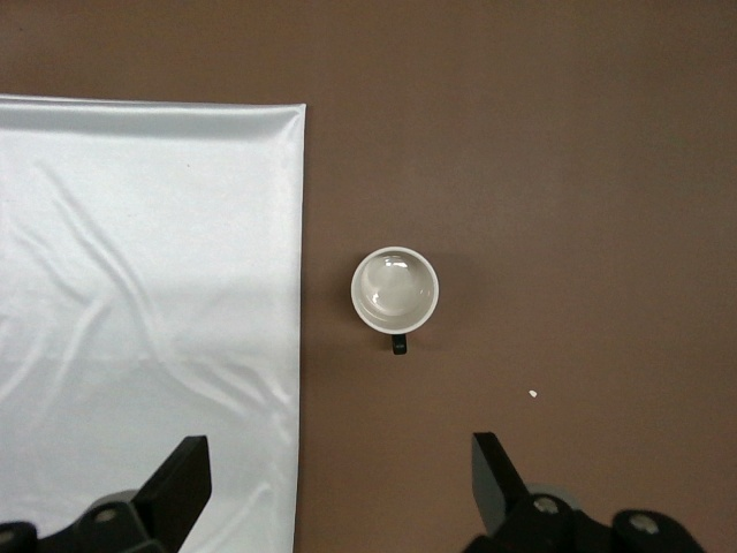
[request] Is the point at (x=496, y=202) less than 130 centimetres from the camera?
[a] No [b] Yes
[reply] [b]
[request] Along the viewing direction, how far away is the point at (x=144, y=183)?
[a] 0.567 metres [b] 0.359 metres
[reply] [a]
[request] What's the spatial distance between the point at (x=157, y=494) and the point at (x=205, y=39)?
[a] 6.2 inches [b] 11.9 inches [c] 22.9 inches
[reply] [c]
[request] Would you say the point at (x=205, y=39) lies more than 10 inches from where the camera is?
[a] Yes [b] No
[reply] [a]
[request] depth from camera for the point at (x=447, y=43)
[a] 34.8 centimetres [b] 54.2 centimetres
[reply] [b]
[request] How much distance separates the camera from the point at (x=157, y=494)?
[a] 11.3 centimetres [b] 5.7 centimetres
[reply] [a]
